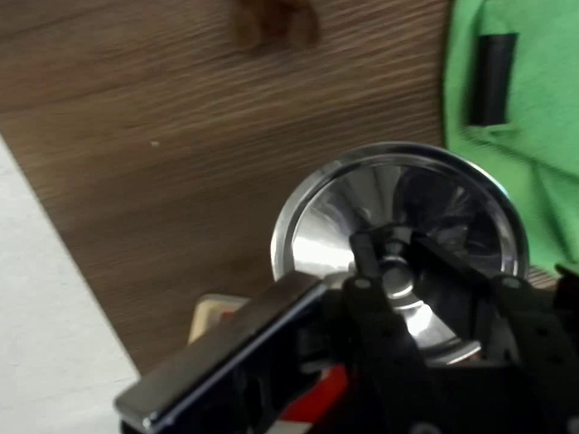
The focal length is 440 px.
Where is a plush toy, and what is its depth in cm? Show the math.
Position in the image: (270, 20)
Edge pixels: (233, 25), (318, 25)
Apparent size = 318 - 233 = 85 px
Actual size ≈ 4.4 cm
Distance from the camera = focal length * actual size / apparent size = 440 * 4.4 / 85 = 22.8 cm
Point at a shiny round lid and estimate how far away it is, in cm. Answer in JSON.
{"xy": [407, 184], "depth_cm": 17.6}
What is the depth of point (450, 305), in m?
0.145
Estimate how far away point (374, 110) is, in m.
0.255
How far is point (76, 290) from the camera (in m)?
1.128
